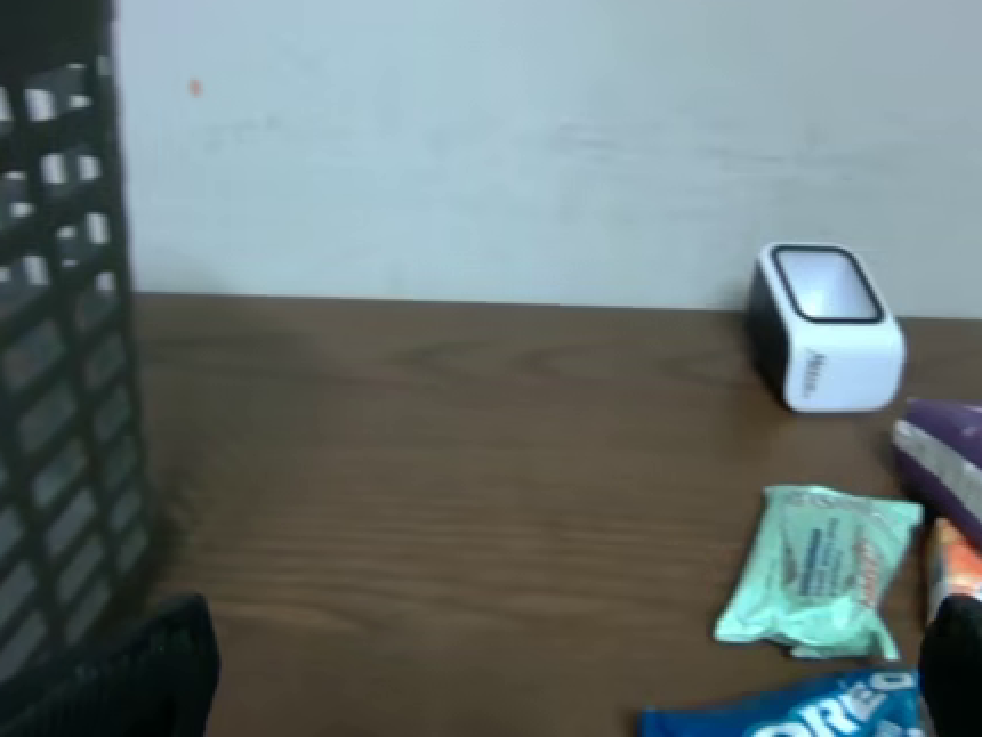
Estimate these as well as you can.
right shift needed to reach the blue pack? Write 1 for yes and 0 for no. 1
How far to the side of the end effector does the mint-green pouch lie, in cm? A rough figure will do. right by 13 centimeters
What's the z-distance of the blue pack from the camera, in cm? A rough figure will do. 29 centimeters
